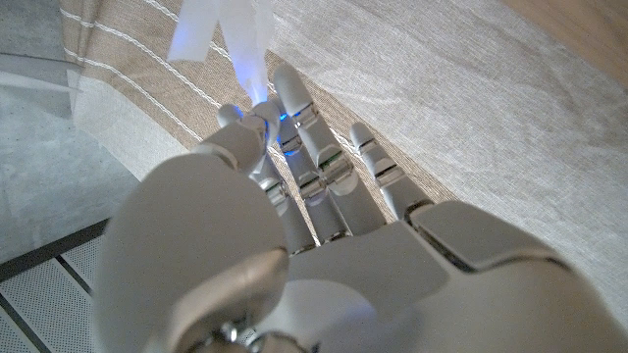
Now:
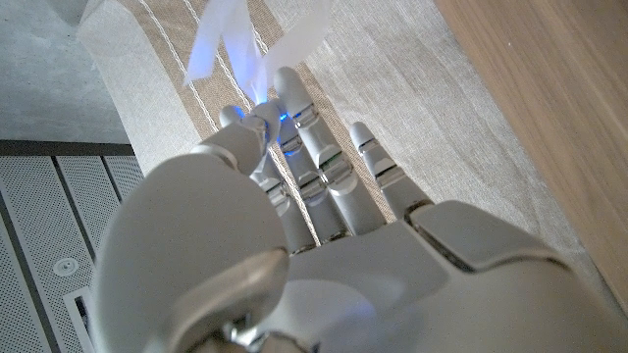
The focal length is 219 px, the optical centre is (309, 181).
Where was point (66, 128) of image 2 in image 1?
[105, 206]
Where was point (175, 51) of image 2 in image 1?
[151, 97]
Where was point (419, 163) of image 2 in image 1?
[412, 90]
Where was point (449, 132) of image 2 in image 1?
[433, 42]
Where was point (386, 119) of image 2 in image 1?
[362, 62]
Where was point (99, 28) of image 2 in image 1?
[87, 109]
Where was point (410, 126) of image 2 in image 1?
[390, 57]
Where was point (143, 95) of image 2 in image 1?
[145, 149]
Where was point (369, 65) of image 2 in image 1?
[325, 15]
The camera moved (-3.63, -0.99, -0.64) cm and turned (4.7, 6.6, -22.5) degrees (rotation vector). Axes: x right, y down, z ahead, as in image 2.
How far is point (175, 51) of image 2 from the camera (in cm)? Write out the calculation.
Same point in image 1: (151, 97)
Lens distortion: small, but non-square pixels can throw off triangulation
Depth ≈ 59.2 cm
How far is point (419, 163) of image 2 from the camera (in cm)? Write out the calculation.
Same point in image 1: (412, 90)
Lens distortion: small, but non-square pixels can throw off triangulation
Depth ≈ 39.6 cm
